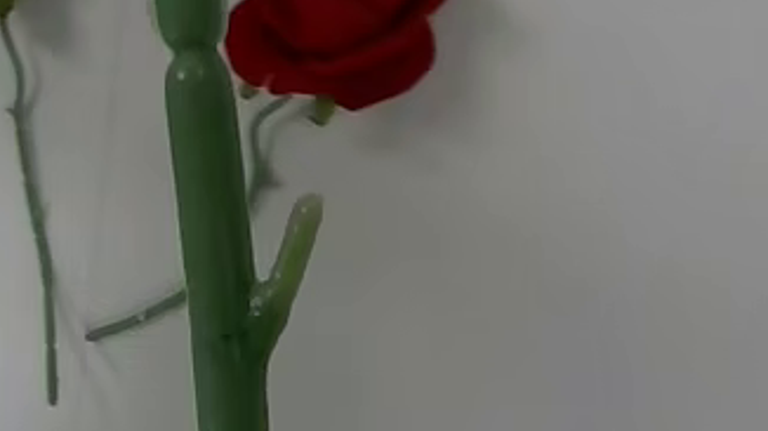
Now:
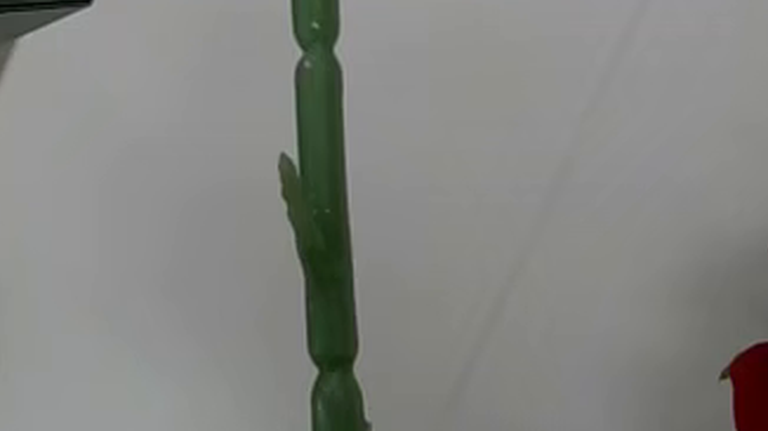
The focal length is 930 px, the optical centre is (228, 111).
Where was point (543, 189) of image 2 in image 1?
out of view
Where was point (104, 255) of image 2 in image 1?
out of view
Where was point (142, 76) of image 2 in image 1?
out of view
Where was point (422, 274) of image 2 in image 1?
[64, 31]
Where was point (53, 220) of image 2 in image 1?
out of view
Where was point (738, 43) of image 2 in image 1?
out of view
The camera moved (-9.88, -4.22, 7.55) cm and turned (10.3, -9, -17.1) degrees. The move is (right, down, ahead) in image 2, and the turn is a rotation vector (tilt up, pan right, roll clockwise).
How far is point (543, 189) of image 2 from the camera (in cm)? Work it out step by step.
Same point in image 1: out of view, so can't triangulate
Depth by eye ≈ 40.2 cm
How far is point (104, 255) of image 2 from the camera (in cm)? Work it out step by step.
Same point in image 1: out of view, so can't triangulate
Depth by eye ≈ 61.9 cm
